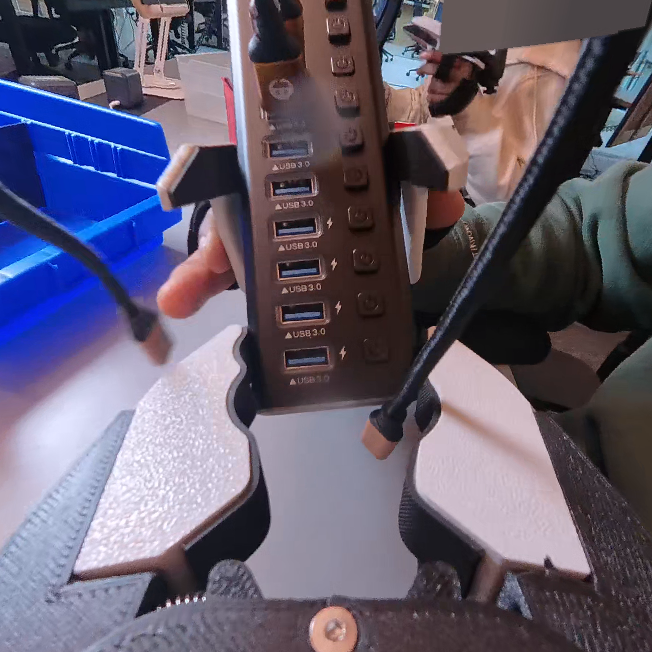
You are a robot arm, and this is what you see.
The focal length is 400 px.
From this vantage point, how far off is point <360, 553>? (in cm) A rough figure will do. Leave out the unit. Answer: 19
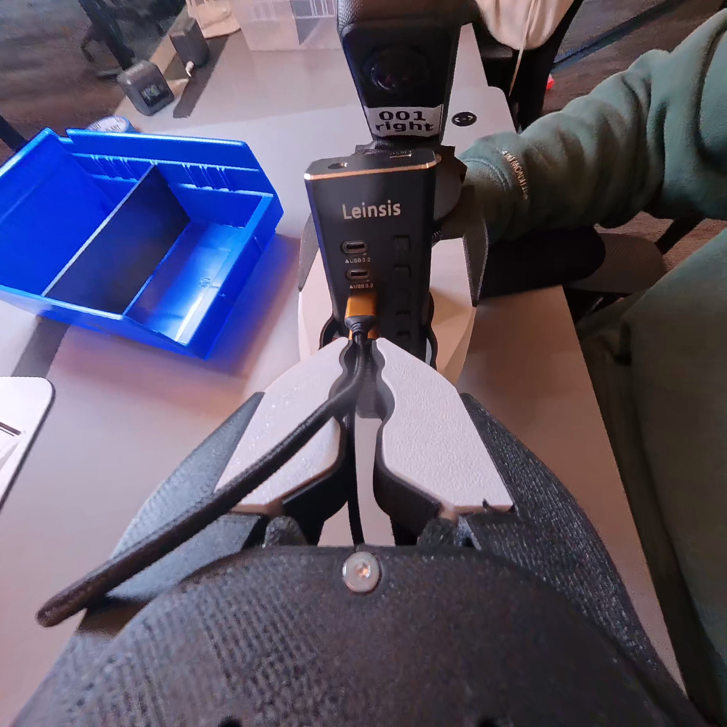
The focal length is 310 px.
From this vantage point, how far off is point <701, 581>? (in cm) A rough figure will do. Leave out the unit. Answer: 19
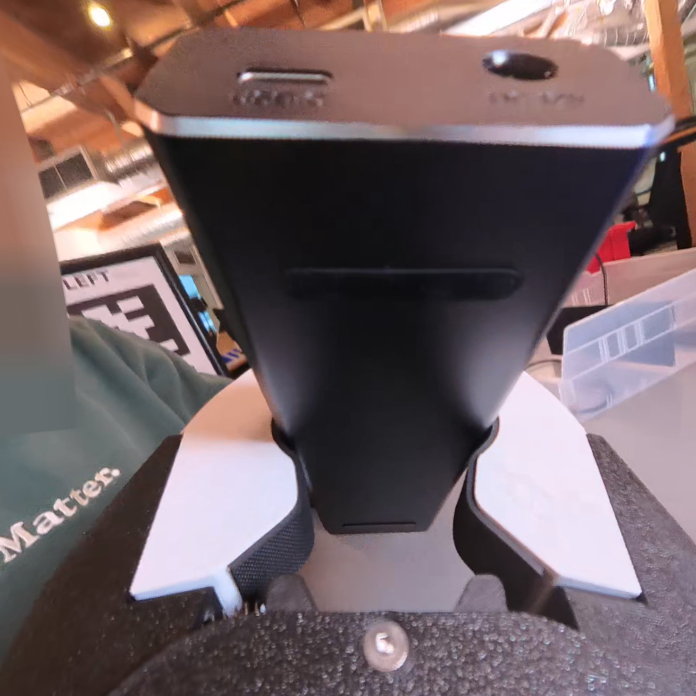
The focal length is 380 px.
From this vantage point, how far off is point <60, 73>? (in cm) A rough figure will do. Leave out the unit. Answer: 340
